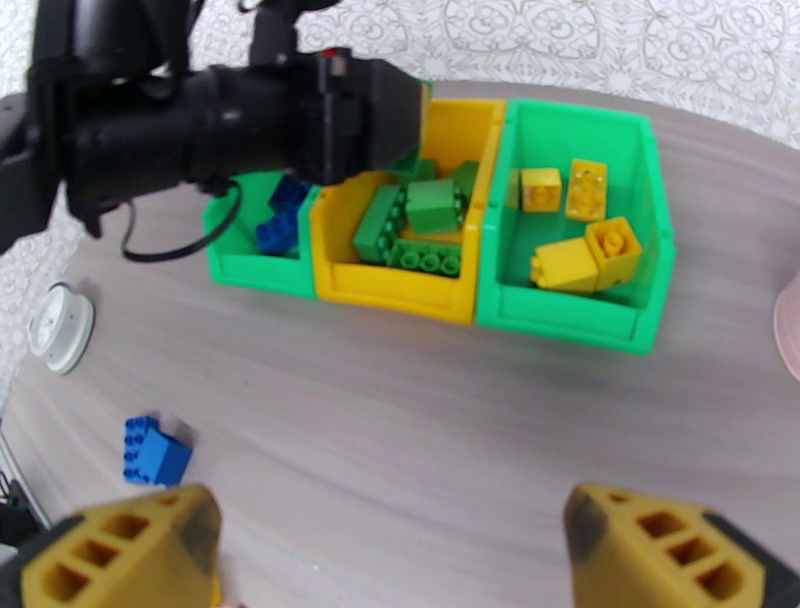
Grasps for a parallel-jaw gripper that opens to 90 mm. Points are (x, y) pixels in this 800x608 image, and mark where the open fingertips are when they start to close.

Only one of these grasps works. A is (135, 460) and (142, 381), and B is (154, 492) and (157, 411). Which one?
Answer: B

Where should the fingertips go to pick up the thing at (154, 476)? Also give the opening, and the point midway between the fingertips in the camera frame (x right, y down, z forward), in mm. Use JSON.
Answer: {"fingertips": [[149, 498], [164, 422]], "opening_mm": 75, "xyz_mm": [-214, 138, 308]}

